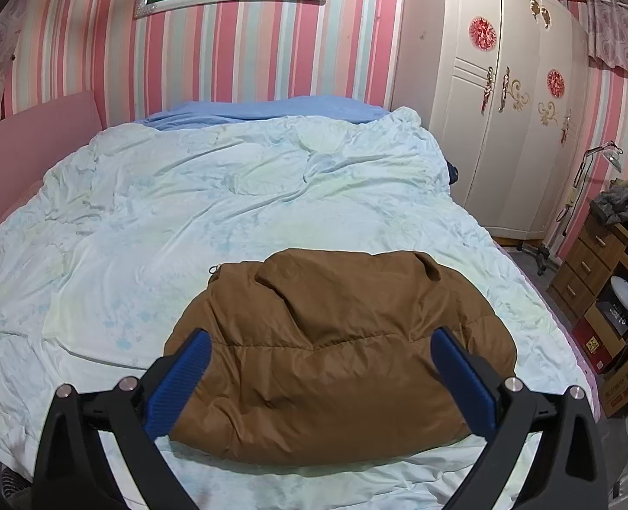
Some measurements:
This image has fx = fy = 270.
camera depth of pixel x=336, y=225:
0.787 m
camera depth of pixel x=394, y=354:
0.289 m
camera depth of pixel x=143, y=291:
0.534 m
